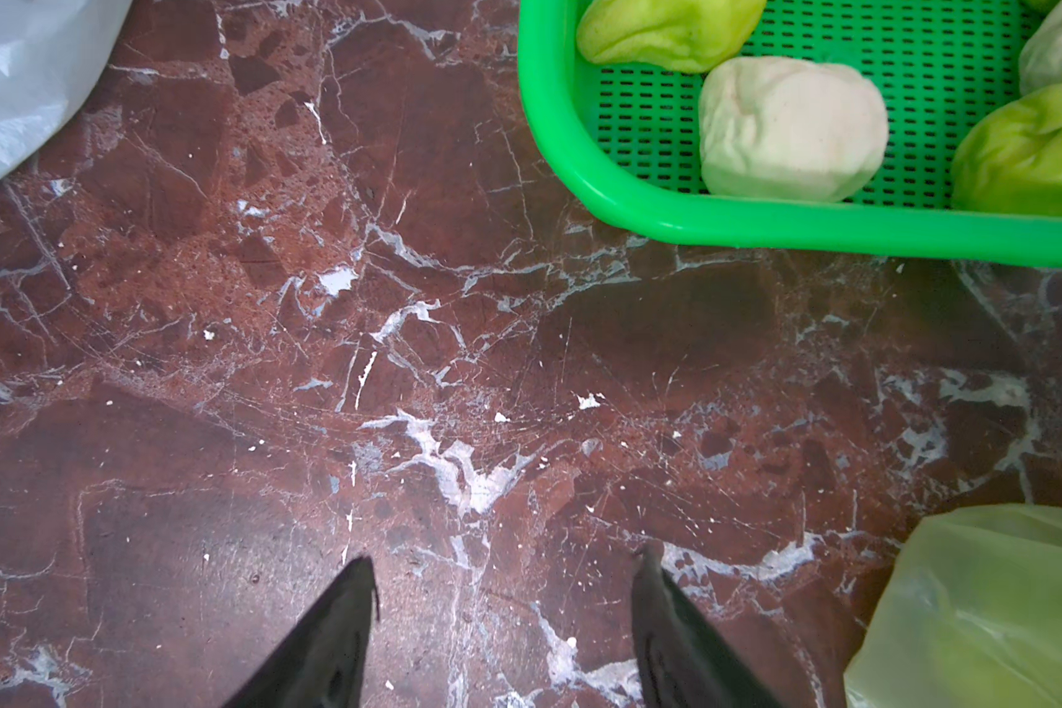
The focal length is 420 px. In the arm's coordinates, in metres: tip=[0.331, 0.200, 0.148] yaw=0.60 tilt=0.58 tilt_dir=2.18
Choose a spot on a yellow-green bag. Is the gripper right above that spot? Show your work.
Yellow-green bag: pixel (981, 609)
Spot straight below the gripper: (504, 468)
Error right in the picture ≈ 0.212 m
Error up in the picture ≈ -0.049 m
Picture right, in the arm's axes = (cos(yaw), sin(yaw)) = (cos(0.60), sin(0.60)) = (0.825, 0.565)
Picture up, in the arm's axes = (-sin(yaw), cos(yaw)) = (-0.565, 0.825)
Move = error right × picture right + error up × picture up = 0.212 × (0.825, 0.565) + (-0.049) × (-0.565, 0.825) = (0.203, 0.079) m
Target = tip + move = (0.331, 0.200) + (0.203, 0.079) = (0.534, 0.279) m
Length of the move = √(0.203² + 0.079²) = 0.218 m
Lined up (within 0.02 m)? 0.218 ≥ 0.02, so no
